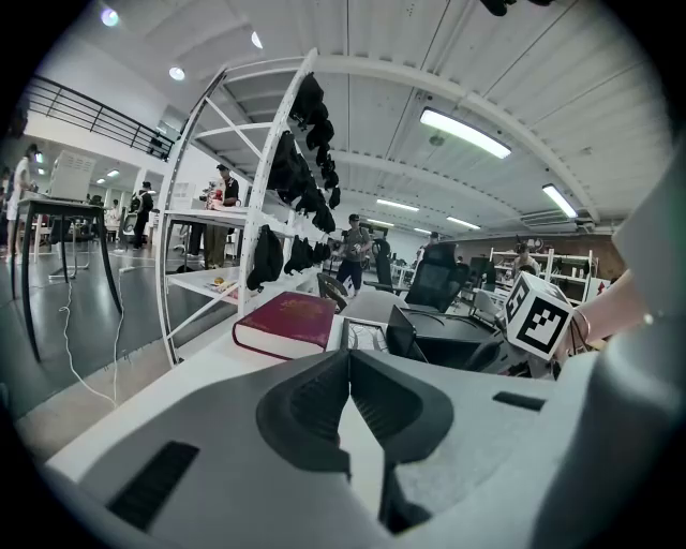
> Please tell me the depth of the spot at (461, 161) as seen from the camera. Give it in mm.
From the look of it, the spot at (461, 161) is 2095 millimeters from the camera.
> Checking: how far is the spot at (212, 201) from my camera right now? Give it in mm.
The camera is separated from the spot at (212, 201) by 579 millimeters.
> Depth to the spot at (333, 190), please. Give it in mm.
Relative to the camera, the spot at (333, 190) sits at a depth of 1984 millimeters.
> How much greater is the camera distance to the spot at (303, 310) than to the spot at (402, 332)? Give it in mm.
From the viewpoint, the spot at (303, 310) is farther than the spot at (402, 332) by approximately 47 millimeters.
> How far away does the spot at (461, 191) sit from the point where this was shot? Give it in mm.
The distance between the lens and the spot at (461, 191) is 2836 millimeters.
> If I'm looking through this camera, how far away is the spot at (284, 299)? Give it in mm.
In camera coordinates, the spot at (284, 299) has a depth of 376 millimeters.
